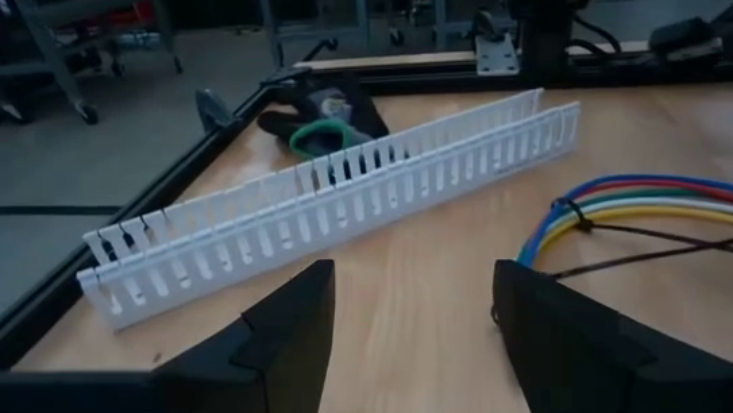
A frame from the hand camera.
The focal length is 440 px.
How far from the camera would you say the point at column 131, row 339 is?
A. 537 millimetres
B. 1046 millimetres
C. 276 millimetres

C

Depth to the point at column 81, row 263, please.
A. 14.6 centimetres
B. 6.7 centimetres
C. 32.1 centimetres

C

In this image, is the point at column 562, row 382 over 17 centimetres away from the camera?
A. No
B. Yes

A

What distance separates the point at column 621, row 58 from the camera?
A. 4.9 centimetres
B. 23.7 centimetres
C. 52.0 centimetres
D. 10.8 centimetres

C

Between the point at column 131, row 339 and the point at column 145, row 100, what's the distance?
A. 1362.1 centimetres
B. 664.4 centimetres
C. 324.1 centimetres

C

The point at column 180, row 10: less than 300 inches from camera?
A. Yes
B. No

A

